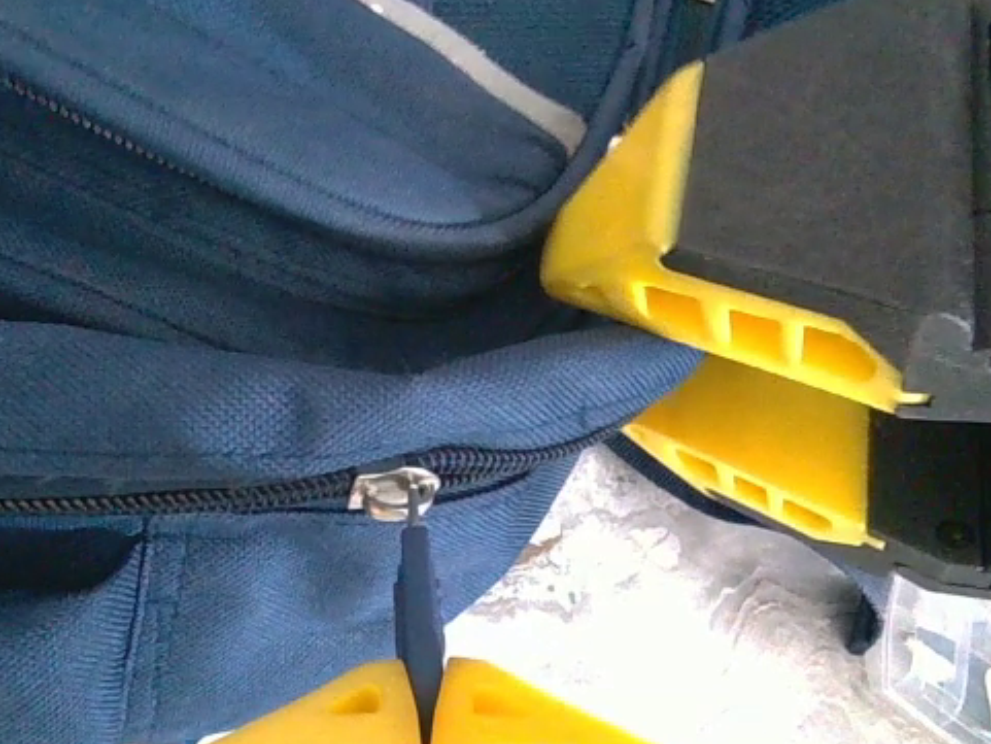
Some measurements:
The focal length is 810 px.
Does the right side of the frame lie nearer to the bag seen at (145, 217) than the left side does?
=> No.
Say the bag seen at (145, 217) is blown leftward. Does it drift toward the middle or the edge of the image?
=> The edge.
